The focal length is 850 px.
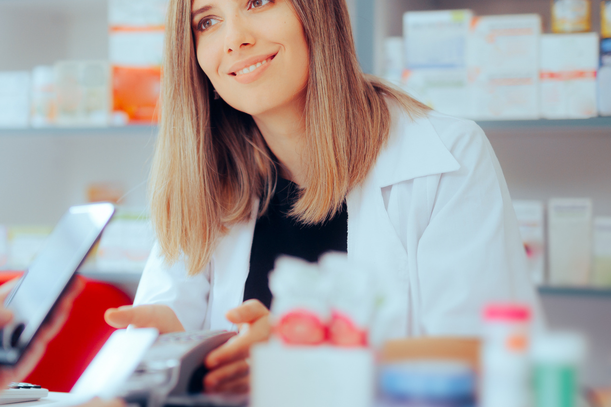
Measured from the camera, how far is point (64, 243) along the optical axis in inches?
37.3

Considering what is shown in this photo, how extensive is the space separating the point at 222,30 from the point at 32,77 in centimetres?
128

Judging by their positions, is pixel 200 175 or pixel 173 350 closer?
pixel 173 350

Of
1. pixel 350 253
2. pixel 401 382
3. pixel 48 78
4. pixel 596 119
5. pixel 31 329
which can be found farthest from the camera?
pixel 48 78

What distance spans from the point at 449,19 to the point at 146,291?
1189 mm

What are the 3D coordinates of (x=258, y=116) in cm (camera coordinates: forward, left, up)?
(176, 10, 18)

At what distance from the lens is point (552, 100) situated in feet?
7.52

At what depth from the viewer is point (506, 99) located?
2314mm

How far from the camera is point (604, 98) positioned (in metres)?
2.26

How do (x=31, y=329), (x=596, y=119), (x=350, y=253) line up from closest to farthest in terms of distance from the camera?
(x=31, y=329) < (x=350, y=253) < (x=596, y=119)

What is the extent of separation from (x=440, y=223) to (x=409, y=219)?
8 cm

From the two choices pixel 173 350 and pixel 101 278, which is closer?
pixel 173 350

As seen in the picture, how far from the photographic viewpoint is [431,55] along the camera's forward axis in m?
2.36

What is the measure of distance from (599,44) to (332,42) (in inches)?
36.8

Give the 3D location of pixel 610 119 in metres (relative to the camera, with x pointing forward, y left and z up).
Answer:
(2.25, -0.78, 0.22)

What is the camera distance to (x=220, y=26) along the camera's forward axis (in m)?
1.69

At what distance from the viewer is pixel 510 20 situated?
2.29m

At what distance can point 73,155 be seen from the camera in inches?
122

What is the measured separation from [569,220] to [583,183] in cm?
35

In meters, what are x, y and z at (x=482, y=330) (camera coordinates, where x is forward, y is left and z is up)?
(0.60, -0.12, -0.09)

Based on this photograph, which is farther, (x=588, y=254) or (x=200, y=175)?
(x=588, y=254)

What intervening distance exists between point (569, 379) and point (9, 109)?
8.18ft

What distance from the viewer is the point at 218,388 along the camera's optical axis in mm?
921
